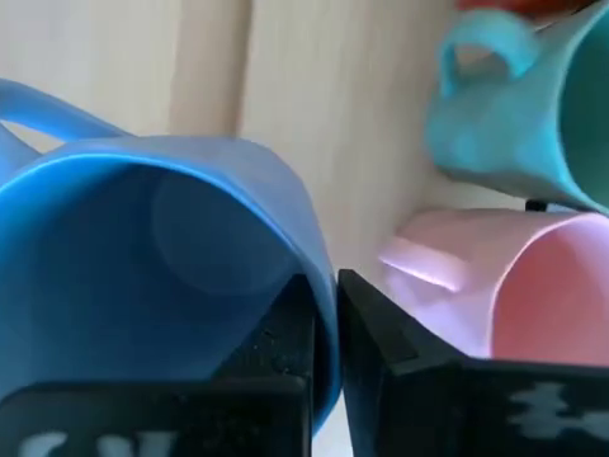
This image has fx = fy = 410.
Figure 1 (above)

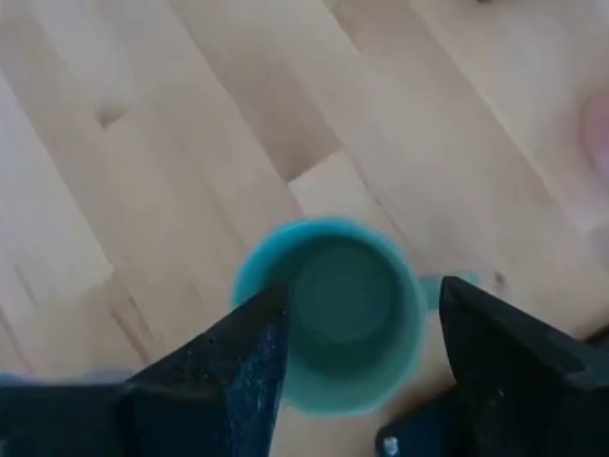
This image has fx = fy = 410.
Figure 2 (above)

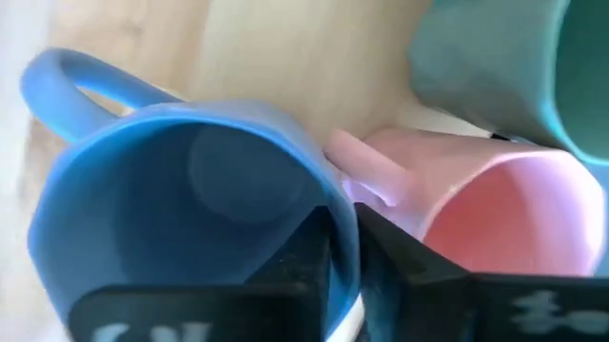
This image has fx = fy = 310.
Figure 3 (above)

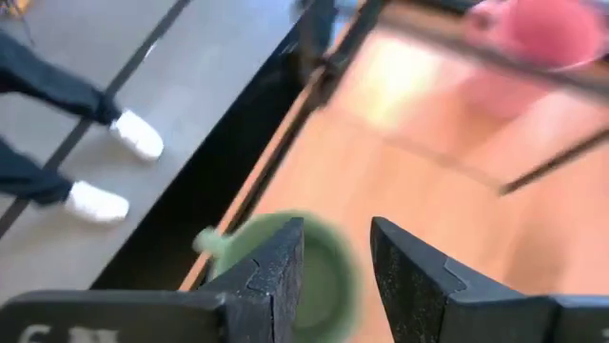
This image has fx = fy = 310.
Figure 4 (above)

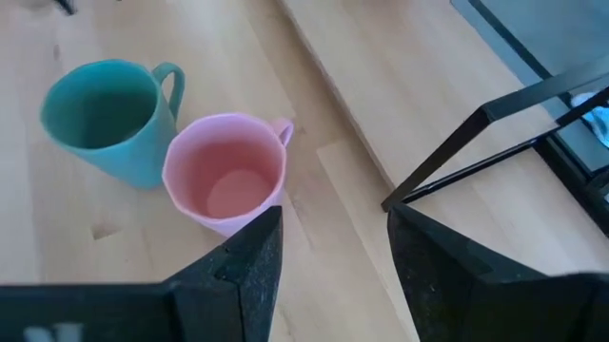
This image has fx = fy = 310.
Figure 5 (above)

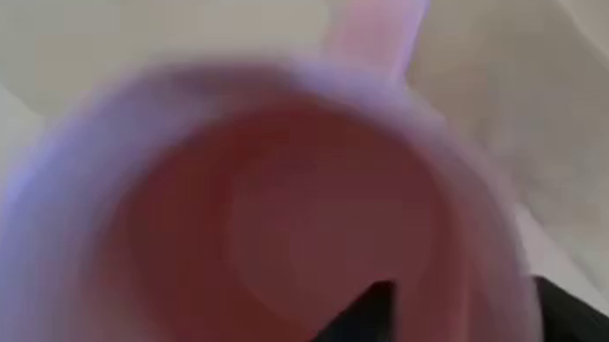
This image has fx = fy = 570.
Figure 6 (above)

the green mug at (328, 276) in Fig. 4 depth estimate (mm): 190
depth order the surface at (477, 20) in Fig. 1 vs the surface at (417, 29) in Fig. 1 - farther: surface at (417, 29) in Fig. 1
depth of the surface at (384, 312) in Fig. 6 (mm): 86
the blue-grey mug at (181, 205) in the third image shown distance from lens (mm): 142
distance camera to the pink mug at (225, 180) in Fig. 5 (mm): 320
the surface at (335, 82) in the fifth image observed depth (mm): 330
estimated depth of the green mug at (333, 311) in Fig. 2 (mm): 275
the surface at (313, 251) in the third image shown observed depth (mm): 72
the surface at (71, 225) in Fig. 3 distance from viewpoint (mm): 78
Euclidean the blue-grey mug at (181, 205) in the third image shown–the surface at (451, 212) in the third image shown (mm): 129
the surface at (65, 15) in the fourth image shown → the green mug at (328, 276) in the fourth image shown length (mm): 2018
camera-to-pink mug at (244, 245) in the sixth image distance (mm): 179
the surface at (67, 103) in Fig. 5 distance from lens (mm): 253
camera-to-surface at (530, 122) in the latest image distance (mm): 168
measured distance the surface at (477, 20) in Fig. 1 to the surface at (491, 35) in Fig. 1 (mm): 9
